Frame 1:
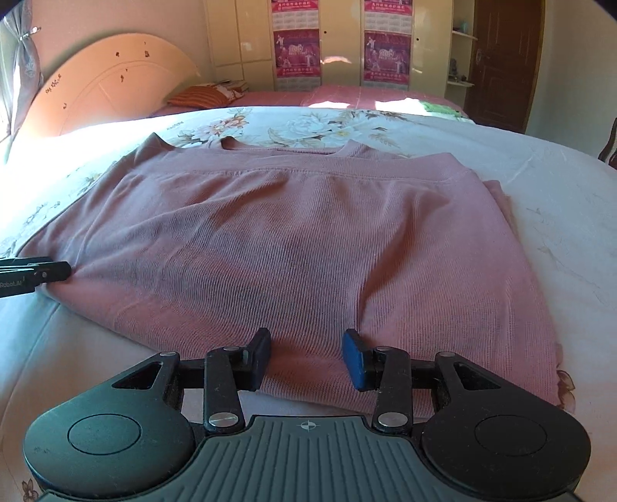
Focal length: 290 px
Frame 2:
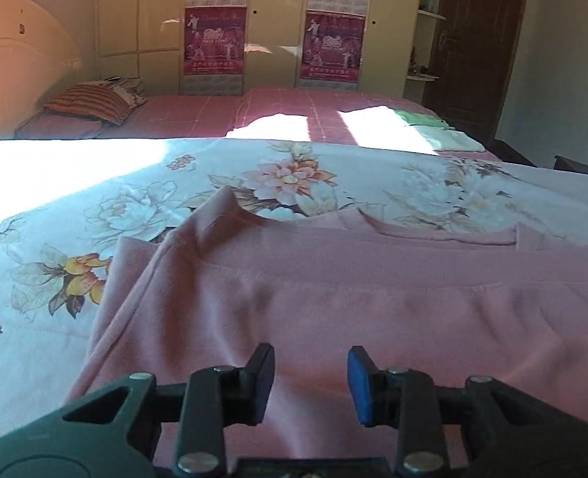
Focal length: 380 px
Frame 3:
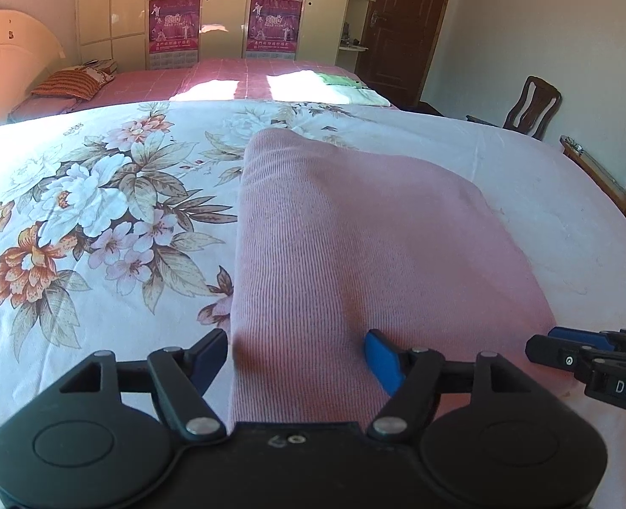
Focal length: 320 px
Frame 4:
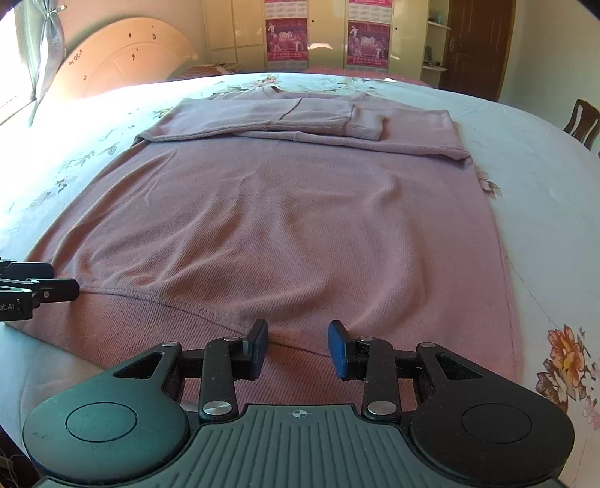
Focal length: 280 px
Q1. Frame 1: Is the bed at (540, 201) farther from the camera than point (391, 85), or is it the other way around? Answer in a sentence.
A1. It's point (391, 85).

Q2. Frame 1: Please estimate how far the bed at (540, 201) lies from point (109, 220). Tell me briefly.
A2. 48.6 cm or so.

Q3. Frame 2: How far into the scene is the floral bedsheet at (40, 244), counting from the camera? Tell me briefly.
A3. 28.1 cm from the camera.

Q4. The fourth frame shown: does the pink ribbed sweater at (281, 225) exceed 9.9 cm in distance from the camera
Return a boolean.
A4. true

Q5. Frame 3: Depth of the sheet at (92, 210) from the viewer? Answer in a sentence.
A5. The depth is 24.7 cm.

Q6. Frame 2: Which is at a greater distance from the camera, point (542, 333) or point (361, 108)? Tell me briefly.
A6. Point (361, 108), I'd say.

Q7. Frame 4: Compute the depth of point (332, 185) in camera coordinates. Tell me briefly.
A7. About 26.9 cm.

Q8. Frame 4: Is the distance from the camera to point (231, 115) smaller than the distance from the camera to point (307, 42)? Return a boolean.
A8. true

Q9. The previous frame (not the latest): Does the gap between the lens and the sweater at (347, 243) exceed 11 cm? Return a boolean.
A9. true

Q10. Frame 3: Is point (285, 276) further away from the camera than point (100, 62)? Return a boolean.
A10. false

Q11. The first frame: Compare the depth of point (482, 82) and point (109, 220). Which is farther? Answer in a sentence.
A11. Point (482, 82) is farther.

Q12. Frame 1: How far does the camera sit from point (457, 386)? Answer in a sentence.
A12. It's 6.6 cm away.

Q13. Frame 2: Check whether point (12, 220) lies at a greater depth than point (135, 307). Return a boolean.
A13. true

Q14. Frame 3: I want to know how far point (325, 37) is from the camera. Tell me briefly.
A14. Around 211.5 cm.

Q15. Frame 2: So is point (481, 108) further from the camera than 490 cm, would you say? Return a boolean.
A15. false

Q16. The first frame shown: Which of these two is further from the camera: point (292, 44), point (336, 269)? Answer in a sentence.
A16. Point (292, 44) is deeper.

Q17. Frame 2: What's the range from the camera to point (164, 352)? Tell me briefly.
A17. Approximately 19.9 cm.

